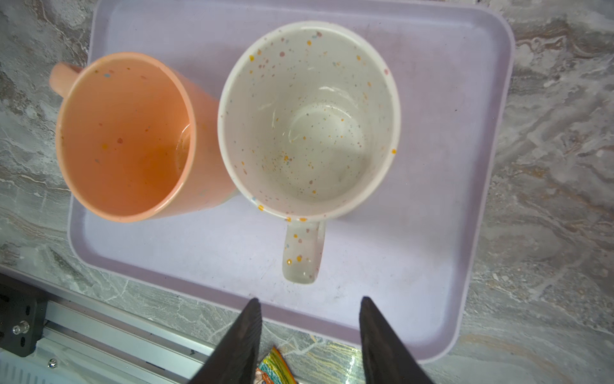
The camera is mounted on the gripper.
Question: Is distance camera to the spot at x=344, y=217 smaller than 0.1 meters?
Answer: no

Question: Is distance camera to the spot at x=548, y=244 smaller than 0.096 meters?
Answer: no

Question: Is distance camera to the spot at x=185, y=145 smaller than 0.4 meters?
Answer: yes

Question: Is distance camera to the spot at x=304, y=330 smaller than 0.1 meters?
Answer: no

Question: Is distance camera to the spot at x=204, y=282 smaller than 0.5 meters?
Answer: yes

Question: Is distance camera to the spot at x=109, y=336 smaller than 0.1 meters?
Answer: no

